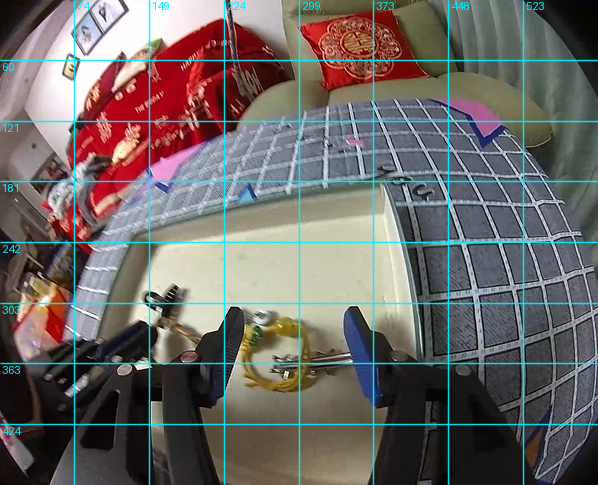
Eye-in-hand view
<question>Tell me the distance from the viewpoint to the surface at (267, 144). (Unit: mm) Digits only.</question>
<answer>311</answer>
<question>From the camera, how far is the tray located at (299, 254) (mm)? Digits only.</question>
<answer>185</answer>
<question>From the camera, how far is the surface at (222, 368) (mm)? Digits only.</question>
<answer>79</answer>
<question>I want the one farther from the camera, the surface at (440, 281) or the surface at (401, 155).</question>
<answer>surface at (401, 155)</answer>
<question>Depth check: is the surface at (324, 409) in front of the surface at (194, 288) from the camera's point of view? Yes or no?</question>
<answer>yes</answer>
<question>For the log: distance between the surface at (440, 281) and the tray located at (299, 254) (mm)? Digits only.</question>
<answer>111</answer>
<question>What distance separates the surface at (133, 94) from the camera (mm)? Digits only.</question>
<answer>1061</answer>
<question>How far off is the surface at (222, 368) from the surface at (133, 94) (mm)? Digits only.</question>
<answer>1942</answer>
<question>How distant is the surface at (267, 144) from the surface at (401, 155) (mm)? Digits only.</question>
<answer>192</answer>
